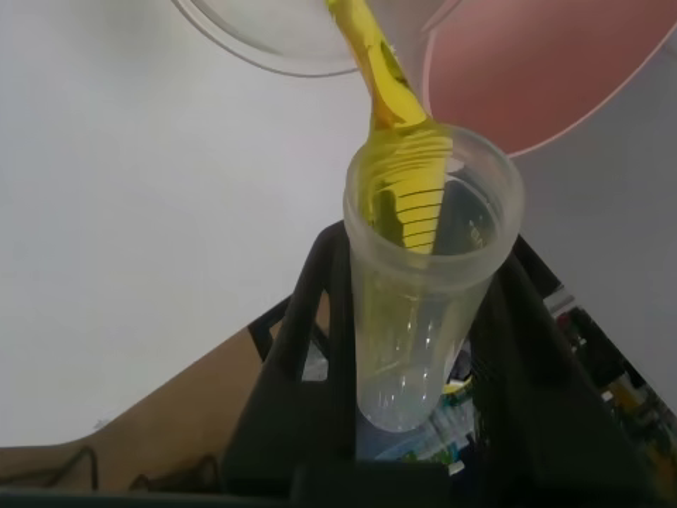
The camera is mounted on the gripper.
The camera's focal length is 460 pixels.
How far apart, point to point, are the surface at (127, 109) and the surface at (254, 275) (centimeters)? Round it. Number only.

17

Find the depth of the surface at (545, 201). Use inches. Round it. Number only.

18

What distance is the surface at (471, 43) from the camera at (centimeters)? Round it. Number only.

25

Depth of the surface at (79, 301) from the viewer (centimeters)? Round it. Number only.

29

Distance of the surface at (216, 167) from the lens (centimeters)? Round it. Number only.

25

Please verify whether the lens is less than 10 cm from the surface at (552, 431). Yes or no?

Yes

